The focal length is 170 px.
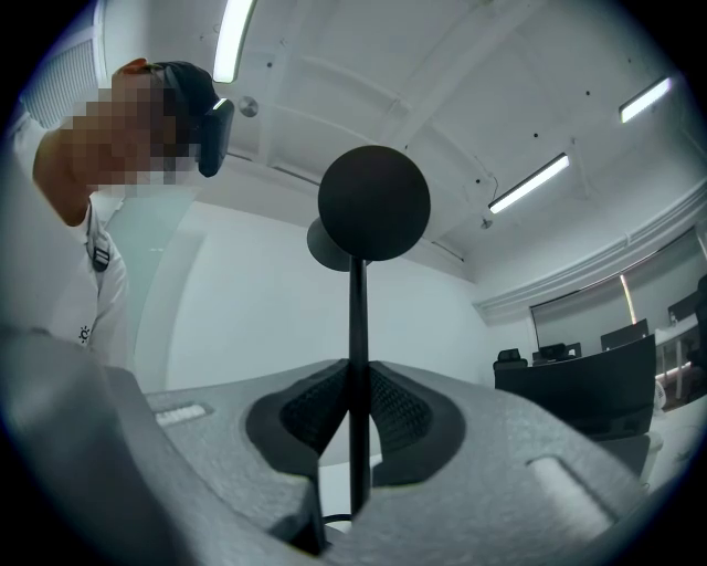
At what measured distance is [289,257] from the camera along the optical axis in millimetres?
1482

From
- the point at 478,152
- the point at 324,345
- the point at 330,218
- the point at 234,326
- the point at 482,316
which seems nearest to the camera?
the point at 330,218

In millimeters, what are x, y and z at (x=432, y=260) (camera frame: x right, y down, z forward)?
(1354, -359, 2759)

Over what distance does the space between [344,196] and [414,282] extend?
2183mm

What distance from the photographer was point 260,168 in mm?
1792

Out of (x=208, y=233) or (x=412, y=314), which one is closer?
(x=208, y=233)

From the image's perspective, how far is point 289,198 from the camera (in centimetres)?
188.6

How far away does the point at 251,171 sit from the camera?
1.786m

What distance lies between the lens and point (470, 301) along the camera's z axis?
269.1 cm

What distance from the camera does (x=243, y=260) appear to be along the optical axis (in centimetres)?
127.3

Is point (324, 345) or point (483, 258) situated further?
point (483, 258)

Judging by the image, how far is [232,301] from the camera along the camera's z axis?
1117 mm

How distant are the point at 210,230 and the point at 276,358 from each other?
129.0 centimetres

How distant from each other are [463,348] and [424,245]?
1.813 metres

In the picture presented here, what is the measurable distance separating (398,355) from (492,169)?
2.702 metres

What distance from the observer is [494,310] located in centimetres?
264.0

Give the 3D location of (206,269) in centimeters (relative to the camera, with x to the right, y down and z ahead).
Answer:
(-122.3, -9.6, 110.1)

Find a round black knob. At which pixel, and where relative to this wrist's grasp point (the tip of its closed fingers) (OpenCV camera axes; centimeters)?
(372,201), offset (1.9, -10.5, -0.2)
